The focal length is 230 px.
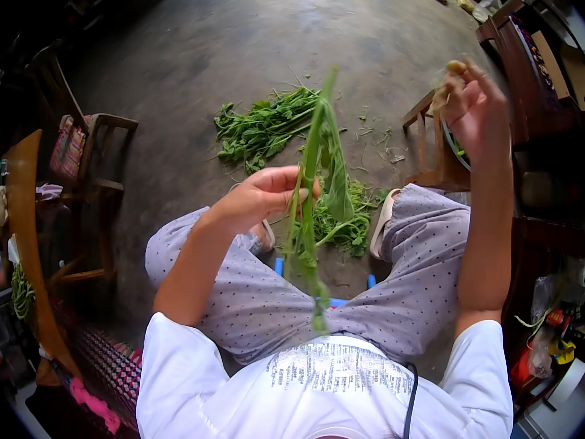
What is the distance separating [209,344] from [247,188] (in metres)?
0.235

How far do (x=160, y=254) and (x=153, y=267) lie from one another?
31 mm

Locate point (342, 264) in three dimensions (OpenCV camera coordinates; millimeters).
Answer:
(179, 161, 780)

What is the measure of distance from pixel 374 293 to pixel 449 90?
36.0 centimetres

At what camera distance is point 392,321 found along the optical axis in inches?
14.53

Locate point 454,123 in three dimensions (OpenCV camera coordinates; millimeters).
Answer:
(194, -117, 202)

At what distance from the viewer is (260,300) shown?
0.422 meters

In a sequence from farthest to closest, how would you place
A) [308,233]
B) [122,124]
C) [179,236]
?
[122,124] → [179,236] → [308,233]

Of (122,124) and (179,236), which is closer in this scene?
(179,236)

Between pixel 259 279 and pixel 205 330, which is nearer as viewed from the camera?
pixel 205 330

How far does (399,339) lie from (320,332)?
0.590 feet

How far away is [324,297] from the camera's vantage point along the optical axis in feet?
0.997

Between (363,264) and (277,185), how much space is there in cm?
63.2

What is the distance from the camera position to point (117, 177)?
32.96 inches

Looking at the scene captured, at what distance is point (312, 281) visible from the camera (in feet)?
0.944

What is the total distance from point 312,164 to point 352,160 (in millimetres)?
541

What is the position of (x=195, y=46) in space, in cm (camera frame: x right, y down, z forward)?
(-45.2, -78.5, 72.9)

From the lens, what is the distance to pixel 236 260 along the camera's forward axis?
0.438 m

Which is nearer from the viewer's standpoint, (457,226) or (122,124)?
(457,226)

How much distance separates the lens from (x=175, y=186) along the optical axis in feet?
2.640

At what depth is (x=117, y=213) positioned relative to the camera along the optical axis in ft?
2.753

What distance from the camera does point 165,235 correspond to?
0.352 metres

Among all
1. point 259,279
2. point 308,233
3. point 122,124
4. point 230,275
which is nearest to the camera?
point 308,233
